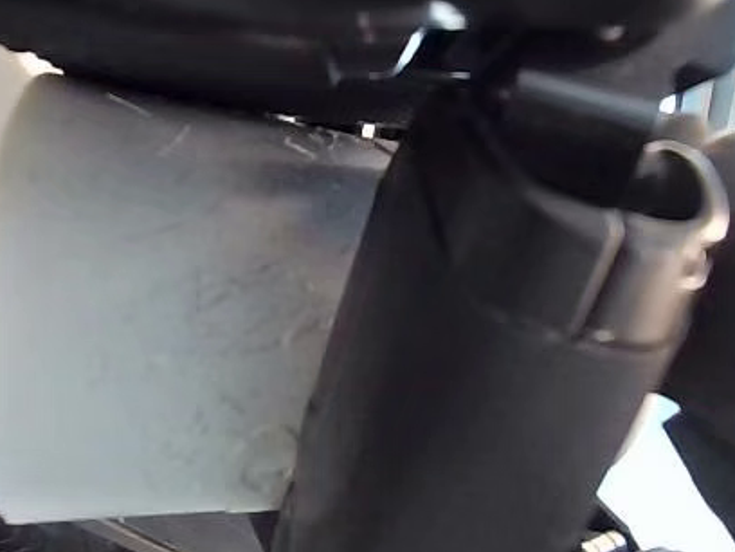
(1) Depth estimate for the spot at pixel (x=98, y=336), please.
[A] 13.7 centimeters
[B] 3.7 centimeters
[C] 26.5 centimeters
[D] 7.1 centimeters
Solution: [D]
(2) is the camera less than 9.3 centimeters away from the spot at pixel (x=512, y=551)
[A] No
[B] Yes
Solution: [B]
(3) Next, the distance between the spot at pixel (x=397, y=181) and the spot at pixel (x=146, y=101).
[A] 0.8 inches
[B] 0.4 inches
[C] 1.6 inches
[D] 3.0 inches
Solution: [C]
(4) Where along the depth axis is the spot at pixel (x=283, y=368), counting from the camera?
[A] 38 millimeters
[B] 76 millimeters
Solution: [B]
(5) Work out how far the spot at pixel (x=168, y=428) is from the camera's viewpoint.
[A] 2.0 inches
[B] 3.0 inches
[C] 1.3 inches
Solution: [B]
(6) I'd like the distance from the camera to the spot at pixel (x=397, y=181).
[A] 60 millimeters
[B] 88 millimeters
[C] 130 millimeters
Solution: [A]
